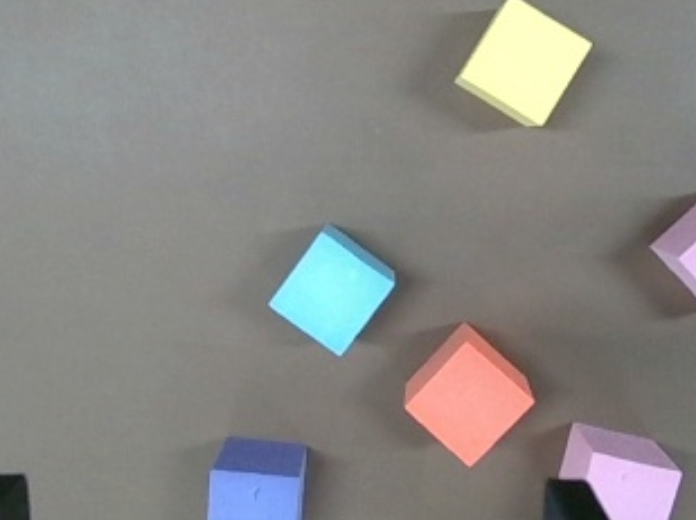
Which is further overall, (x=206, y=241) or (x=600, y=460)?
(x=206, y=241)

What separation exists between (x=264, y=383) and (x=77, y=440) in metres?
0.148

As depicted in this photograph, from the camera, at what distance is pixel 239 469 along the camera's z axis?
0.603m

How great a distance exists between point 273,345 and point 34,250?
188mm

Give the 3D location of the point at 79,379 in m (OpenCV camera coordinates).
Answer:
(-0.199, 0.088, 0.652)

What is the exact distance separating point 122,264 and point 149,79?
135 mm

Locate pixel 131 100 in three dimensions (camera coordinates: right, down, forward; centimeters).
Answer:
(-15.5, -11.5, 61.8)

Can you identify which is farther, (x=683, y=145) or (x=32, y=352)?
(x=32, y=352)

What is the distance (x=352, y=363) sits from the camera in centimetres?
64.2

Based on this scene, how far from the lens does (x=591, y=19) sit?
59.7cm

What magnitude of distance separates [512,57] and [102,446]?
1.340 feet

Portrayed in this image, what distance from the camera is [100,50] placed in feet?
2.013

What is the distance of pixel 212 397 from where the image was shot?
650 mm

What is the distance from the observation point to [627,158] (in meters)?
0.611

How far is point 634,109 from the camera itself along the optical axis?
1.986 feet

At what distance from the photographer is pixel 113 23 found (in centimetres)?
61.0

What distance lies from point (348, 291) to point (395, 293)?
0.223ft

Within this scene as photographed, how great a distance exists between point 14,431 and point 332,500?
0.243 meters

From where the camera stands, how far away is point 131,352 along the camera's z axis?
647 mm

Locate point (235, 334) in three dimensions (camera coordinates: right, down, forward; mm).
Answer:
(-82, 53, 642)

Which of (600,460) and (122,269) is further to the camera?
(122,269)
